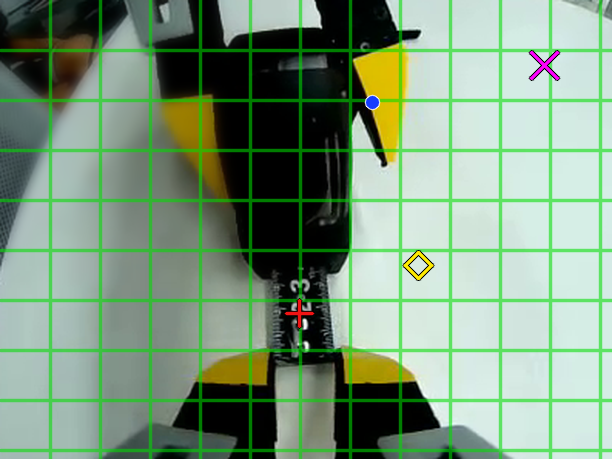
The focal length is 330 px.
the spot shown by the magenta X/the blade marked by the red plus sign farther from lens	the spot shown by the magenta X
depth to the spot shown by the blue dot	11.1 centimetres
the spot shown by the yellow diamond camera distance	14.4 centimetres
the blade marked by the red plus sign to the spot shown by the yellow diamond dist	6.1 centimetres
